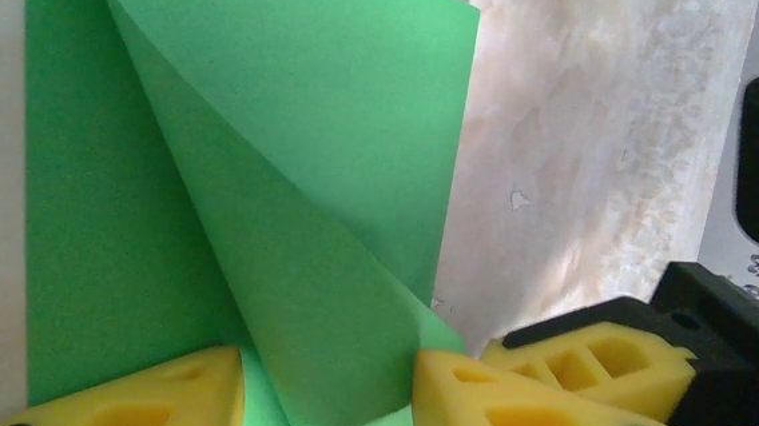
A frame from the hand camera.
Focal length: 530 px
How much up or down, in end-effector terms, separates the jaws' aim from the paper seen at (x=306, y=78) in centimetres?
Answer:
up: 5
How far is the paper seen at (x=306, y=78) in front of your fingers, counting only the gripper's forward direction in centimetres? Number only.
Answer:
2
